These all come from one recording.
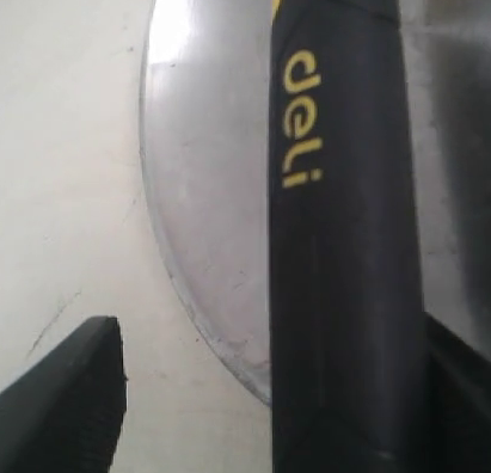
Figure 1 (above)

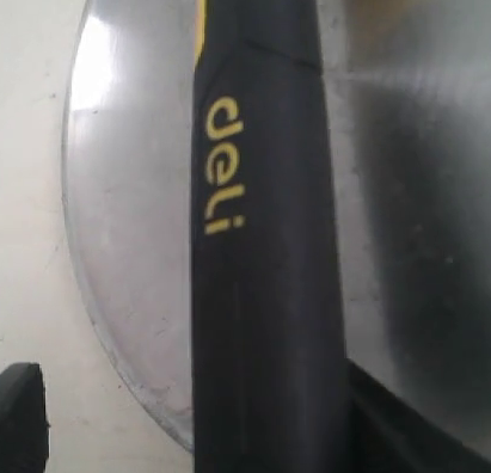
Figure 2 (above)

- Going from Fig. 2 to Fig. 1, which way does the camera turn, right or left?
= left
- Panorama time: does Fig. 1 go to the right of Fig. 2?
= no
